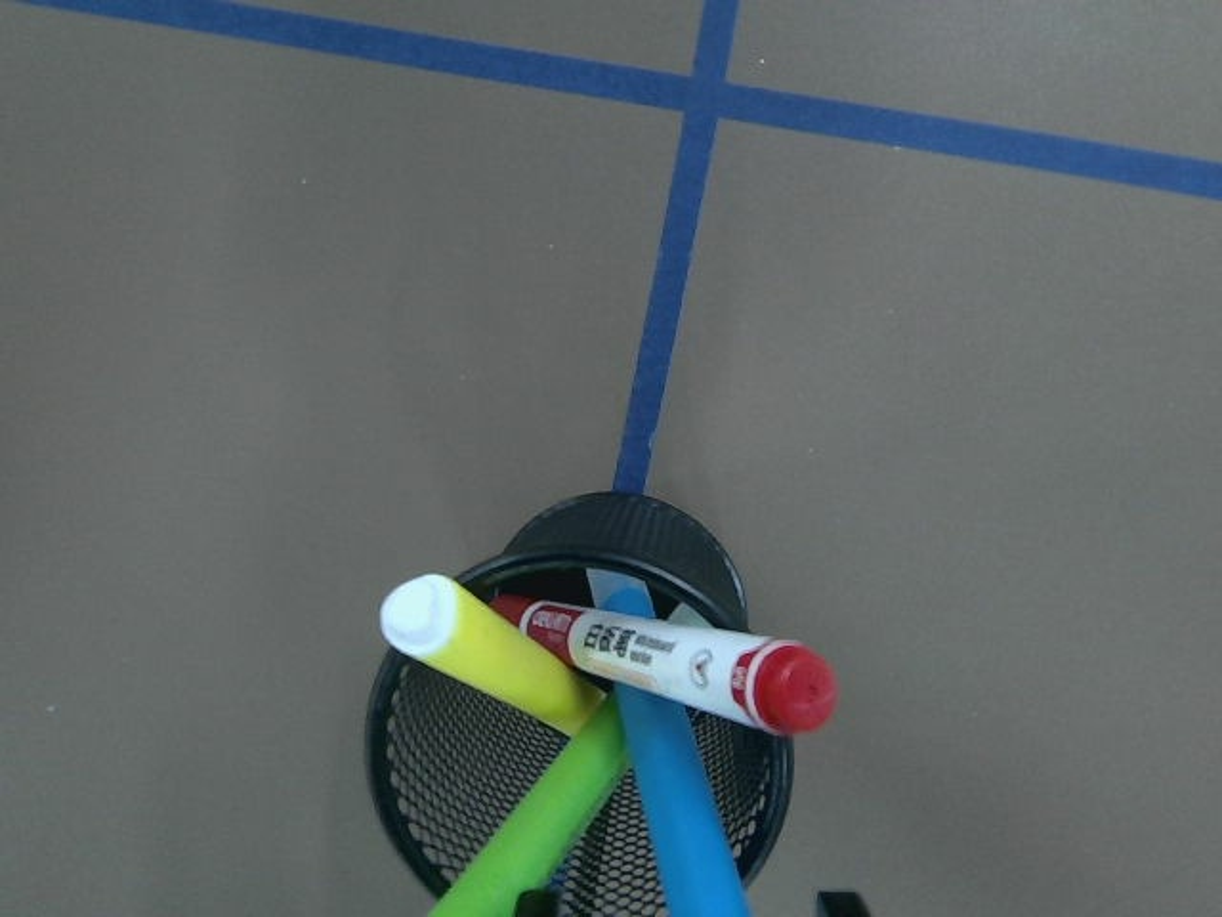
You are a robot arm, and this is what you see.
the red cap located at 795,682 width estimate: 0.5 inches
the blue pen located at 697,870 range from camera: 6.0 inches
